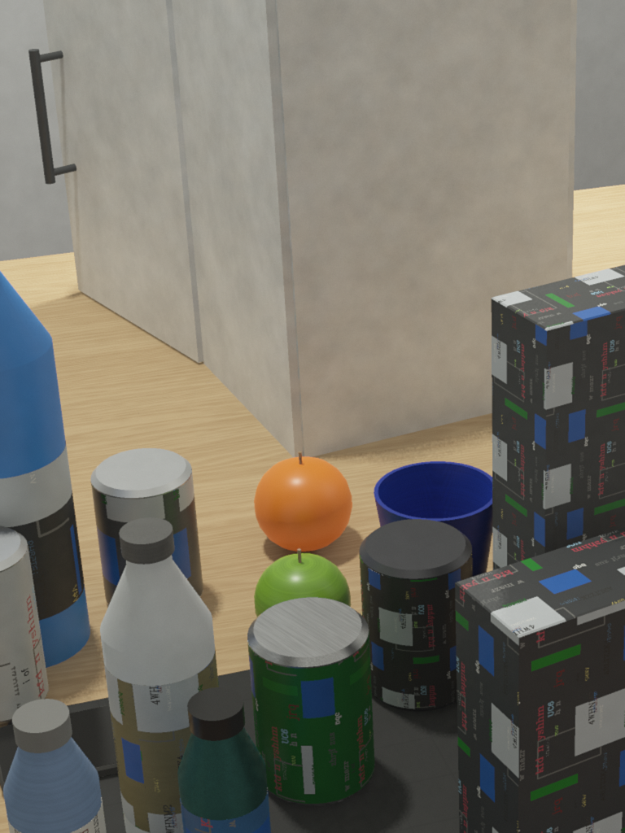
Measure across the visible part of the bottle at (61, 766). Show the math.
Physical size ≈ 4.4 cm
Edge pixels: (8, 774), (91, 763)
Size in the image = √((91 - 8)² + (774 - 763)²) = 84 px
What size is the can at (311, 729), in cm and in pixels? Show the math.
Physical size ≈ 12.7 cm
Edge pixels: (306, 598), (315, 806)
Size in the image = √((315 - 306)² + (806 - 598)²) = 208 px
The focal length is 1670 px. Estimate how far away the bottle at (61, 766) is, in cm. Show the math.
Depth = focal length × physical size / size in the image = 1670 × 4.4 / 84 = 87.5 cm
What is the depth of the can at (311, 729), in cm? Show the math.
Depth = focal length × physical size / size in the image = 1670 × 12.7 / 208 = 102.0 cm
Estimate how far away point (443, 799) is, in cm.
103.1
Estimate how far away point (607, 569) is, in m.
0.866
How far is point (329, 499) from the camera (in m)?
1.280
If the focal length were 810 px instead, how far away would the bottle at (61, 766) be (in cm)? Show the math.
Depth = focal length × physical size / size in the image = 810 × 4.4 / 84 = 42.4 cm
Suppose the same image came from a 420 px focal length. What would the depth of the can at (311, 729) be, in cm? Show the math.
Depth = focal length × physical size / size in the image = 420 × 12.7 / 208 = 25.6 cm
